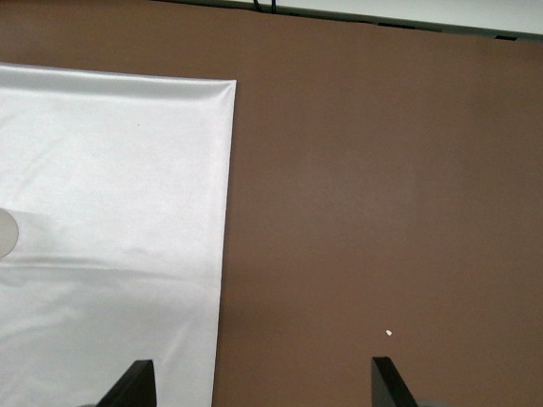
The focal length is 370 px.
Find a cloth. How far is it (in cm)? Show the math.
Pixel: (106, 181)
Edges: (7, 255), (221, 271)
Span in the image = √((221 - 7)² + (271 - 255)²) = 215 px
Actual span ≈ 36.0 cm
Distance from the camera = focal length · actual span / span in the image = 370 · 36.0 / 215 = 62.0 cm
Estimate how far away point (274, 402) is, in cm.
62.5
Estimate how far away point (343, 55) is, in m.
0.620
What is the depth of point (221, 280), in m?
0.621
